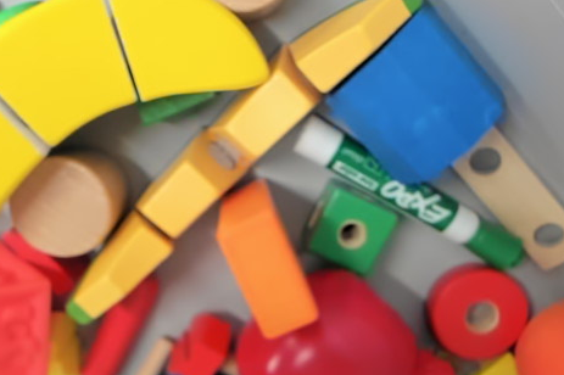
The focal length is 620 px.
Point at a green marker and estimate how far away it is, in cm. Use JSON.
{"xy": [322, 143], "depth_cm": 27.8}
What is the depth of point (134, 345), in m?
0.323
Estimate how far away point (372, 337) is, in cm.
25.3
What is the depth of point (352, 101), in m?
0.249
